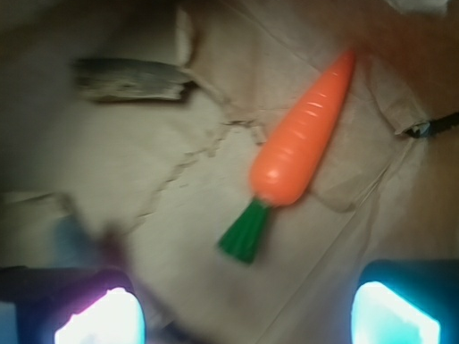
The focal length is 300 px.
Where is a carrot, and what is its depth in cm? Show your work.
Position in the image: (284, 166)
Edge pixels: (267, 141), (316, 166)
Apparent span = sqrt((316 - 267)^2 + (166 - 141)^2) = 55 px
True span: about 2.7 cm
Distance = focal length * true span / apparent span = 300 * 2.7 / 55 = 14.7 cm
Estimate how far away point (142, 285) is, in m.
0.155
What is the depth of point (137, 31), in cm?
16.2
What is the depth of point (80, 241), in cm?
15.5
